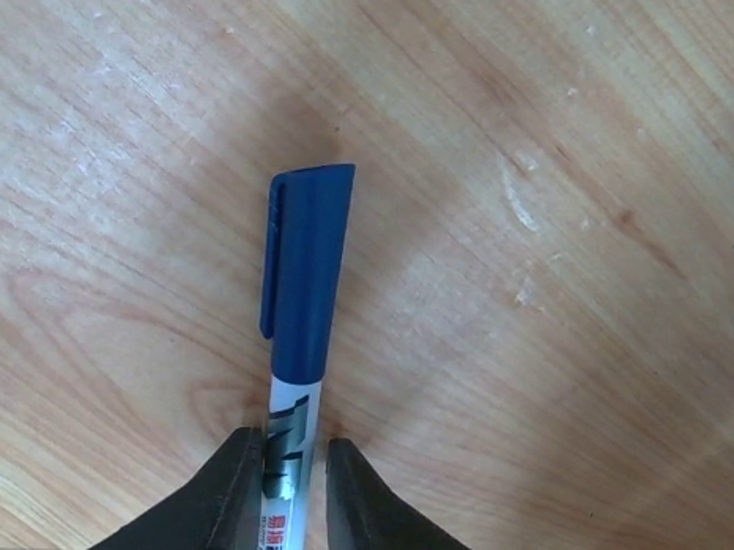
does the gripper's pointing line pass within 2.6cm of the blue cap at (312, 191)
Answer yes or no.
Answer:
No.
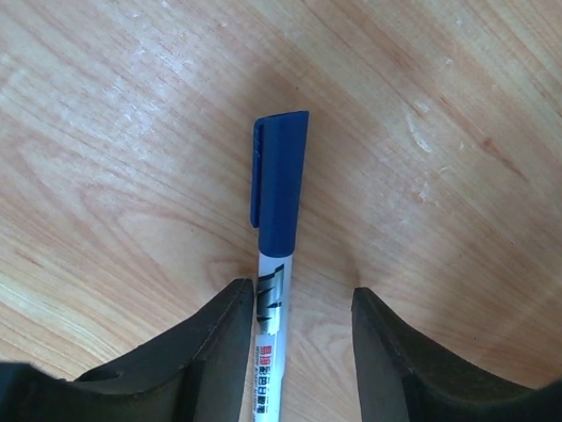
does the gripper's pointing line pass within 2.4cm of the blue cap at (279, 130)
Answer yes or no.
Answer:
No.
